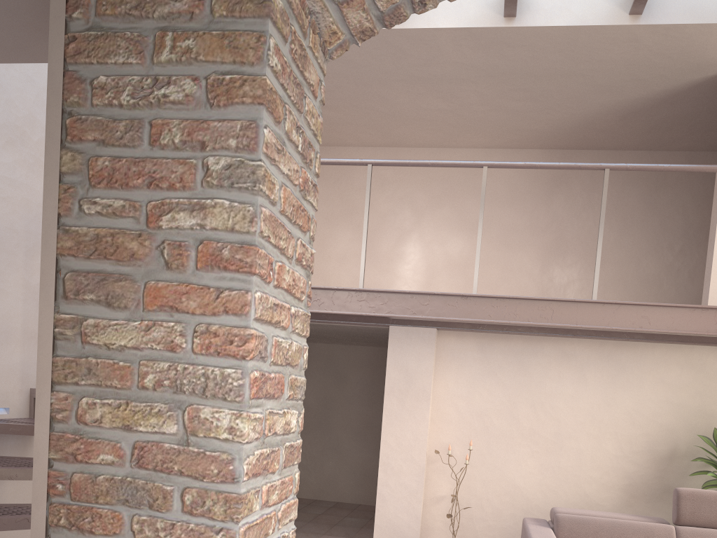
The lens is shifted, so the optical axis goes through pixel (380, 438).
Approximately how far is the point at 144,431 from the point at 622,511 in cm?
484

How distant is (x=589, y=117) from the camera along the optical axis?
6156 mm

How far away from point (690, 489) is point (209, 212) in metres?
4.13

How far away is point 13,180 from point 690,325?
445 centimetres

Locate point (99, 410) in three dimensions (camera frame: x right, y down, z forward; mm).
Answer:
(-560, -56, 1269)

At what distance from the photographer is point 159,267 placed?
1239 mm

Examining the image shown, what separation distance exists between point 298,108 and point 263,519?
89 cm

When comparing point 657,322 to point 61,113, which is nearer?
point 61,113

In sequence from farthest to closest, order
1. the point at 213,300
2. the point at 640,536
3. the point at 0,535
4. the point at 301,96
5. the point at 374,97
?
the point at 374,97
the point at 640,536
the point at 0,535
the point at 301,96
the point at 213,300

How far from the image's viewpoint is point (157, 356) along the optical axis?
1.25 metres

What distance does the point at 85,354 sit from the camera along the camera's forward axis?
50.1 inches

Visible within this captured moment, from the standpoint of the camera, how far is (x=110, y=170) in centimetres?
124

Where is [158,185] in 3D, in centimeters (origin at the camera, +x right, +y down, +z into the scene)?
(-43, -49, 122)

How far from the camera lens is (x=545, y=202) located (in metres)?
7.04

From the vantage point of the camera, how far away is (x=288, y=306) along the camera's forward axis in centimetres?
142

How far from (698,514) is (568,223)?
3.93 meters

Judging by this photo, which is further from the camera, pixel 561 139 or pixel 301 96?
pixel 561 139

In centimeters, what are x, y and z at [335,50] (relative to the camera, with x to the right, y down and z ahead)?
(-11, -92, 151)

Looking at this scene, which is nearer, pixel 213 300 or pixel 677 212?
pixel 213 300

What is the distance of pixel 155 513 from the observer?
1269 millimetres

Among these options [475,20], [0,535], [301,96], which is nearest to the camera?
[301,96]

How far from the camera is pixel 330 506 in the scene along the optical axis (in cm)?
790

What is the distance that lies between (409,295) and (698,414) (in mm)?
2574
